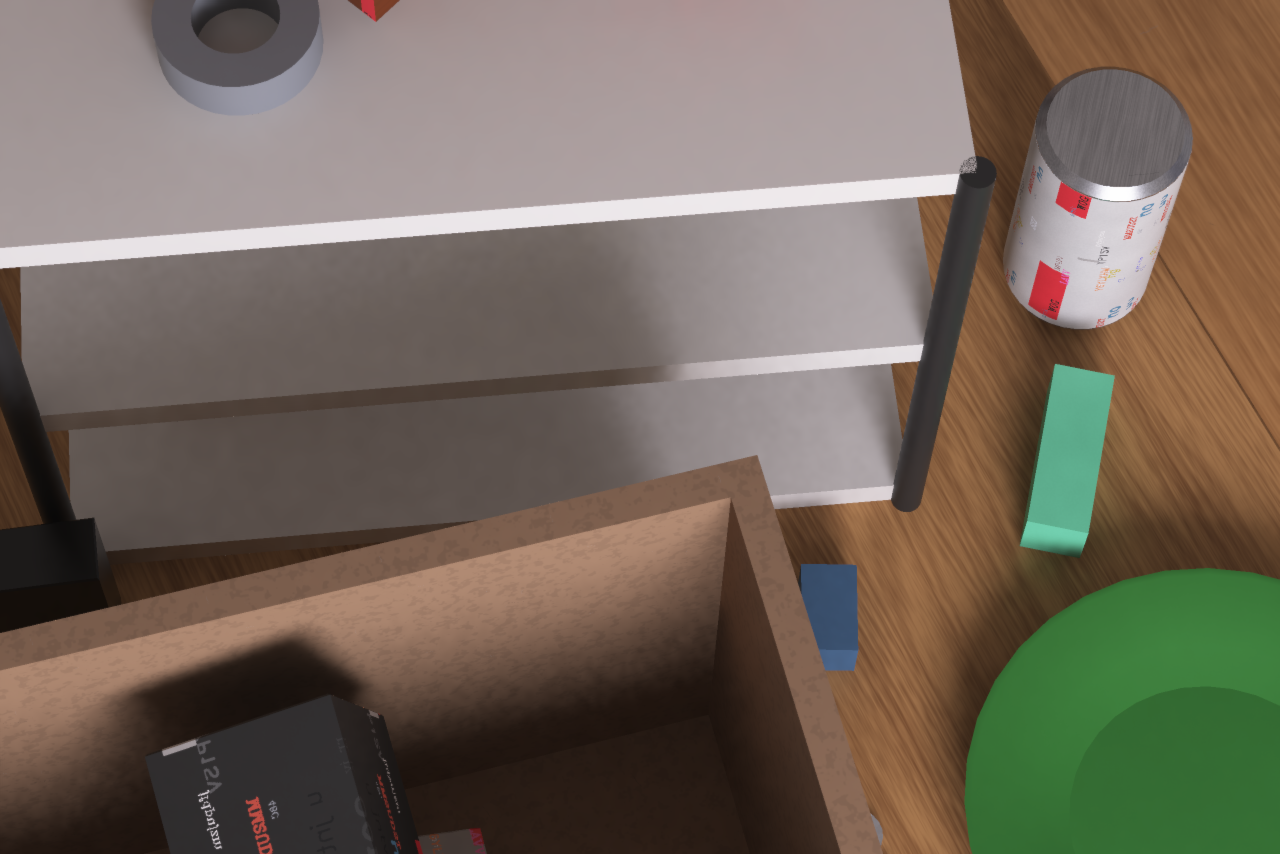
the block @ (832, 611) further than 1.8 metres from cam nope
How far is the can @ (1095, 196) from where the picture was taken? ~1.31 metres
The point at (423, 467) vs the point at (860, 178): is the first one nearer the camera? nope
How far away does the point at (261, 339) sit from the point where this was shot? ~1.24 metres
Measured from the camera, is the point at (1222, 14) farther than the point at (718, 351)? yep
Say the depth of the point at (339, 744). ~1.11 metres
